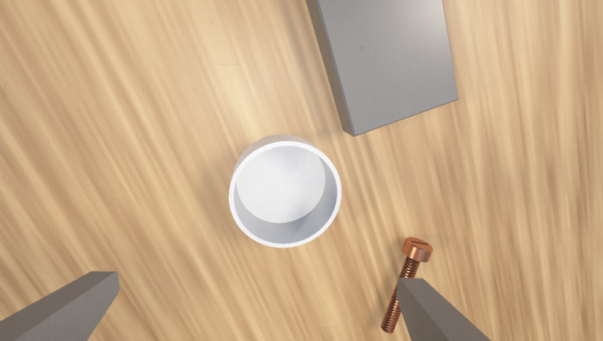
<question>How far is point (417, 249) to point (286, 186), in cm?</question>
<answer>8 centimeters.</answer>
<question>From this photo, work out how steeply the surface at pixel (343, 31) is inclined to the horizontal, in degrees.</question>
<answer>0 deg.</answer>
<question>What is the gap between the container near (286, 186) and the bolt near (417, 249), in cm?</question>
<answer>5 centimeters.</answer>
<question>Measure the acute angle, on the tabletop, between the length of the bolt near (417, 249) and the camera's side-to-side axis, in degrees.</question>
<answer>75 deg.</answer>
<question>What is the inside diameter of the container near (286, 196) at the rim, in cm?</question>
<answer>5 centimeters.</answer>
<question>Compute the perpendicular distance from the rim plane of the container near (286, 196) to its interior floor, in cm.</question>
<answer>2 centimeters.</answer>
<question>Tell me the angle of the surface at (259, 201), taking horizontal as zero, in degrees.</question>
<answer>0 deg.</answer>
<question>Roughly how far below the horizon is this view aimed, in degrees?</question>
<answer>72 deg.</answer>
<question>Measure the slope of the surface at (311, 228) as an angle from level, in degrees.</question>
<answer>89 deg.</answer>
